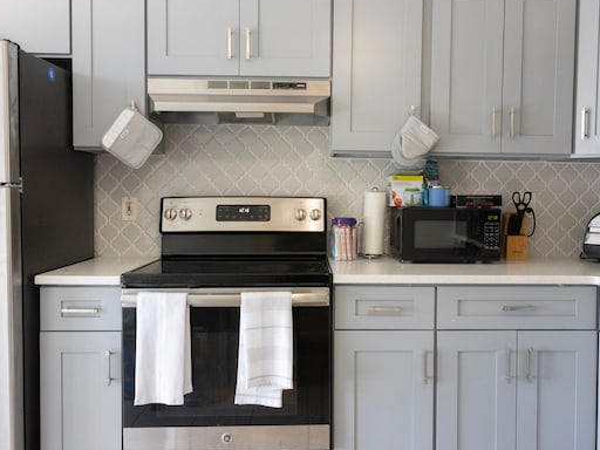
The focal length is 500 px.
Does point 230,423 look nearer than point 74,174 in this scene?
Yes

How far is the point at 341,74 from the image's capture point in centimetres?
214

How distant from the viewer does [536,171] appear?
2445 mm

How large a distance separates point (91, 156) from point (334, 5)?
1341 mm

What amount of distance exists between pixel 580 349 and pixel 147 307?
1.65 meters

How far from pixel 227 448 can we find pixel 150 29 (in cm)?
172

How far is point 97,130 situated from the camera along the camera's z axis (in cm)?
218

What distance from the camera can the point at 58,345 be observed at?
1.95 meters

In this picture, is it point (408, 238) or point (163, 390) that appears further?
point (408, 238)

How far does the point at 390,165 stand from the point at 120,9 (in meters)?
1.40

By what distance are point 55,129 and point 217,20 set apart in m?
0.80

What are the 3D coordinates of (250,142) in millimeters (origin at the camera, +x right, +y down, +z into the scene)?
(-244, -407, 2471)

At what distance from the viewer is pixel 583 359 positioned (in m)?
1.90

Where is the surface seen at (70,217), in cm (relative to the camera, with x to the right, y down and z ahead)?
(-100, -3, 226)

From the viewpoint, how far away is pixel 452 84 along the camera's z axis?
214 cm

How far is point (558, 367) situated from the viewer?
6.24 ft

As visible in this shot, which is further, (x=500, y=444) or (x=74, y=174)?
(x=74, y=174)

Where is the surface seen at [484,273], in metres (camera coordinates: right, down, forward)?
(0.73, 0.19, 1.93)

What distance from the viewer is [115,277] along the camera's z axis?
1.93 m

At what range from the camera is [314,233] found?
2362mm

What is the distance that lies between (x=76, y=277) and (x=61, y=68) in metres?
0.91
